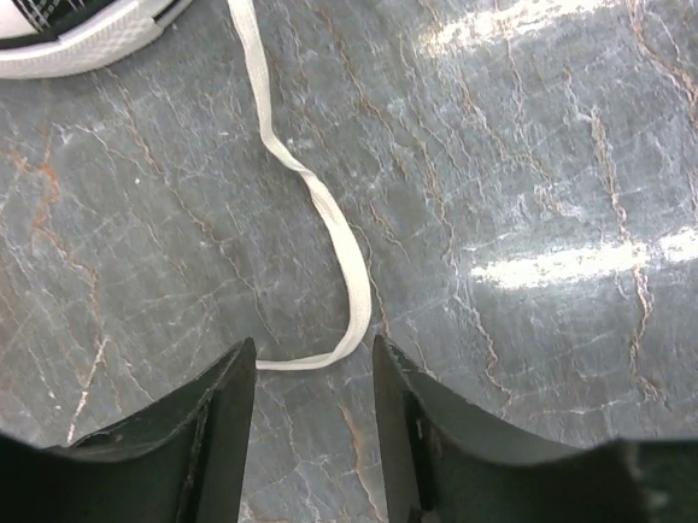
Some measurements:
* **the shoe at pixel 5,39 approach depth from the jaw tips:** 9.2 centimetres
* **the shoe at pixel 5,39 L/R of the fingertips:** Left
